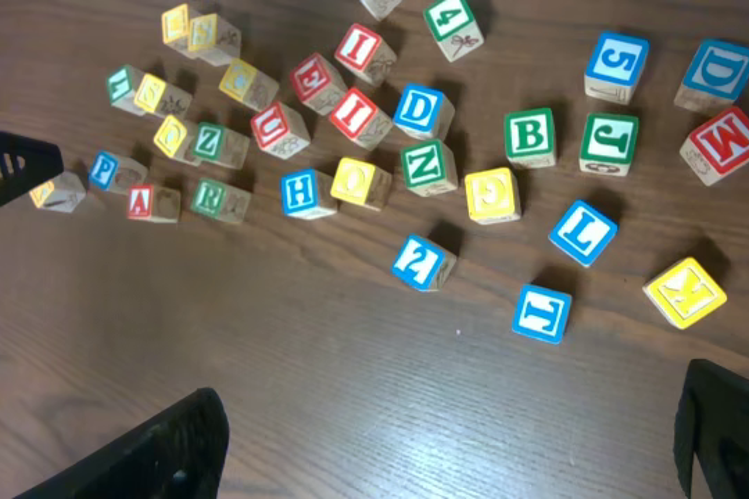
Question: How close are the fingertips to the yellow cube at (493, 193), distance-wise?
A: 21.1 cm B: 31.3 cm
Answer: A

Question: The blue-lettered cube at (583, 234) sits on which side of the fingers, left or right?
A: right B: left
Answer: A

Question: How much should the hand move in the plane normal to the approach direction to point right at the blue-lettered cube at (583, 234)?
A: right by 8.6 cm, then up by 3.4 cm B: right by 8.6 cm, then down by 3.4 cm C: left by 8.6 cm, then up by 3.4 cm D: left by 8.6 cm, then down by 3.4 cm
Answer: B

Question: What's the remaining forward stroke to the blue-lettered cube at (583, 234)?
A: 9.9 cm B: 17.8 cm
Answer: B

